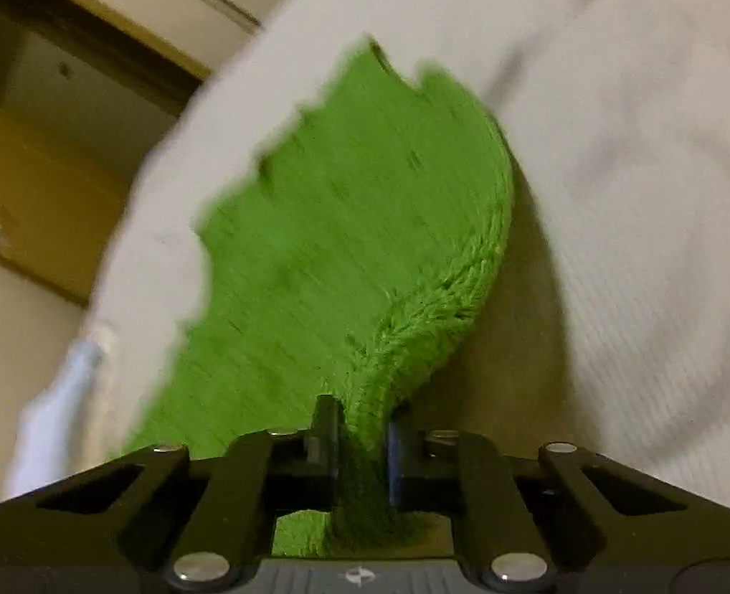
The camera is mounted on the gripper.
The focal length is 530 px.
The camera depth at the point at (234, 544) is 0.06 m.
Of the point at (69, 422) and the point at (46, 387), the one nearer the lens is the point at (69, 422).
Between the point at (135, 150) and the point at (12, 283), the object deeper in the scene is the point at (135, 150).
As far as I can tell, the point at (60, 268) is 1.99 m from the camera.
From the point at (46, 387) to the point at (234, 544) it is 2.05 m.
The point at (49, 369) lies at roughly 1.77 m from the camera.
